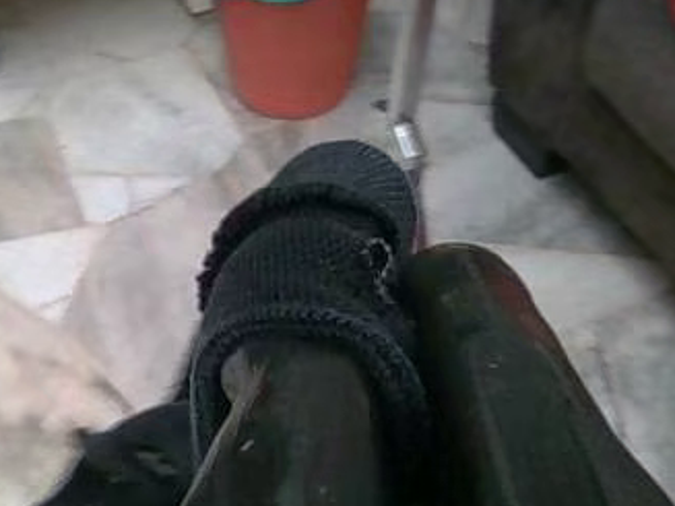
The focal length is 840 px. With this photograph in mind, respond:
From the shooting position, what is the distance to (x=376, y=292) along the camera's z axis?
8.5cm

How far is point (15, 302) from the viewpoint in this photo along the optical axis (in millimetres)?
1041

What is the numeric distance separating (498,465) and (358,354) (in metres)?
0.016

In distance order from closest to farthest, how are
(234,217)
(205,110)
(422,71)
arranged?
(234,217) < (422,71) < (205,110)

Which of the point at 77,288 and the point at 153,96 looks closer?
the point at 77,288

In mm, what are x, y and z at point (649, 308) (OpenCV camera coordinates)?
(387, 71, 1099)

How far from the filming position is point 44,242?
110.7 cm

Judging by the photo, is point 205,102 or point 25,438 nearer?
point 25,438

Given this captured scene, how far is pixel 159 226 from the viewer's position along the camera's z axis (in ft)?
3.736

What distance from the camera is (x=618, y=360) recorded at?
104.5cm

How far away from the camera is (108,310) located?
3.419 ft

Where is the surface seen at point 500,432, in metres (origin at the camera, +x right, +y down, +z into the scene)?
(0.012, 0.014, 0.065)

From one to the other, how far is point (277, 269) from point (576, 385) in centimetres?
3.0

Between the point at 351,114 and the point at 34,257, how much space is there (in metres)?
0.529

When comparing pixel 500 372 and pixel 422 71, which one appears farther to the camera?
pixel 422 71

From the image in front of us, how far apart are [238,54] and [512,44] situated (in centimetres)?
38.1

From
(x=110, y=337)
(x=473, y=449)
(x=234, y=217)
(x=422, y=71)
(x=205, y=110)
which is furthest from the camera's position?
(x=205, y=110)

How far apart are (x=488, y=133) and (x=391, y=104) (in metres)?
0.530

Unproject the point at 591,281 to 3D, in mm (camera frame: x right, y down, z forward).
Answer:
(323, 38, 1120)

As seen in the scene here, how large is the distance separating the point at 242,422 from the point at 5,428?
95.8 centimetres

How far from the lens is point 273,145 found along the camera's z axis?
1254mm

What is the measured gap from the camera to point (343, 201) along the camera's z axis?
10.2 cm

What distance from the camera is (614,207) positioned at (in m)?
1.069
